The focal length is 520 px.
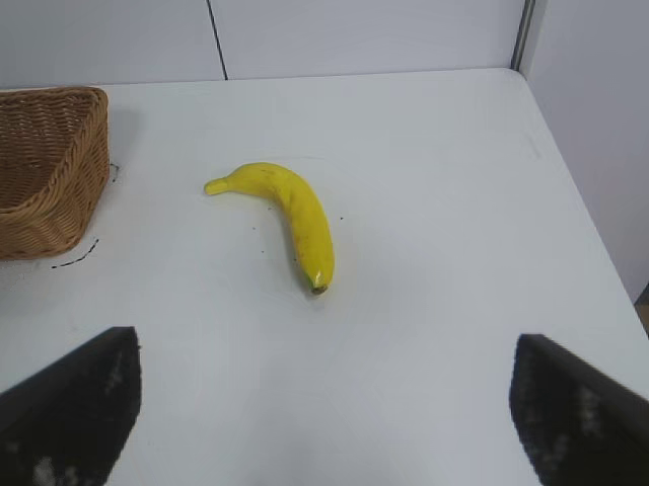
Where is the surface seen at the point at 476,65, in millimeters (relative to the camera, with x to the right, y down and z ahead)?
(202, -227, 713)

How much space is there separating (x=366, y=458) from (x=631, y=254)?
800 millimetres

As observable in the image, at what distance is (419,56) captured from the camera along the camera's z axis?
2.303 feet

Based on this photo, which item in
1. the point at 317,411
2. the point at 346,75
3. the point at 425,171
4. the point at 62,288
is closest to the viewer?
the point at 317,411

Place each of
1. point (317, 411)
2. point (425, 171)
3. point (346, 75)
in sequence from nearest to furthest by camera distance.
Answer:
point (317, 411)
point (425, 171)
point (346, 75)

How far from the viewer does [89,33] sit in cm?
67.8

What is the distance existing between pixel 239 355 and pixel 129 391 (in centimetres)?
29.8

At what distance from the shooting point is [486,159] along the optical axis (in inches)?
22.62

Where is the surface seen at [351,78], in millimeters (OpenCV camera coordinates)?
(32, -211, 717)

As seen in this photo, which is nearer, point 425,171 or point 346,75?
point 425,171

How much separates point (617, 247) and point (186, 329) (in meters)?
0.81

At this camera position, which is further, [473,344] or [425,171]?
[425,171]

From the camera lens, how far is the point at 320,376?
1.282ft

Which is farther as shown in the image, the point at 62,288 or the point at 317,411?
the point at 62,288

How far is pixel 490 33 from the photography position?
2.233 ft

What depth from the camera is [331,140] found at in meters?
0.61

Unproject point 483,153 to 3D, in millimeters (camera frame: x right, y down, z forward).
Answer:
(173, -88, 582)

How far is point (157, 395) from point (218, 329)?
0.07m

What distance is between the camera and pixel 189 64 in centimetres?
70.8

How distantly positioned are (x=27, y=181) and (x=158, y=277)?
218 mm

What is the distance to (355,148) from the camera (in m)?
0.60

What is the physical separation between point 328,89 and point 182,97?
0.637ft

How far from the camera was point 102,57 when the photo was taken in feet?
2.30
